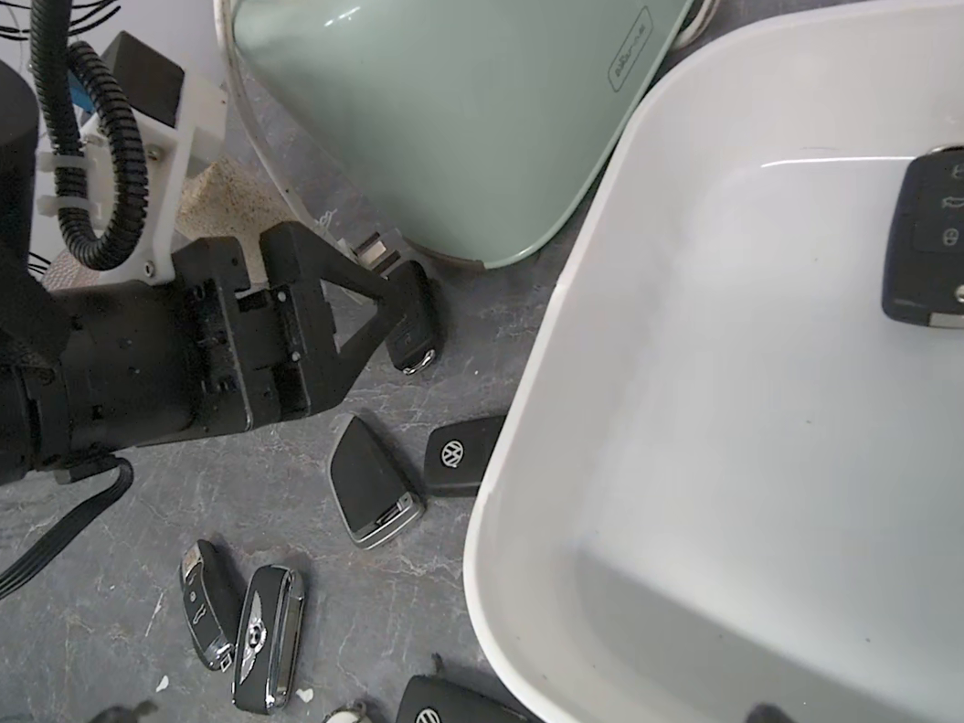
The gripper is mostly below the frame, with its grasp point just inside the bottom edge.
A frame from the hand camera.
Am I, at my fingertips, closer than 7 cm to the white storage box seen at [532, 585]? Yes or no?
=> no
